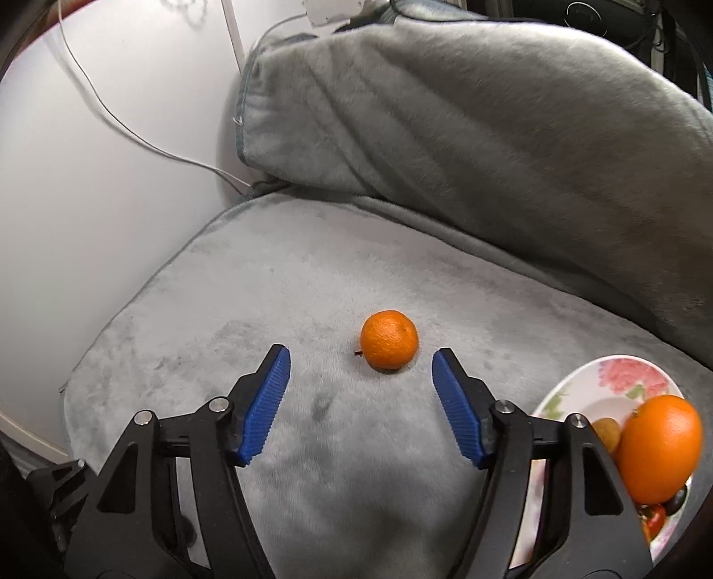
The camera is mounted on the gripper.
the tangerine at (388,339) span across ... 3.7cm
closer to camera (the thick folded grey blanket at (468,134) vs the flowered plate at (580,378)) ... The flowered plate
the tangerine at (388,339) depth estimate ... 15.8cm
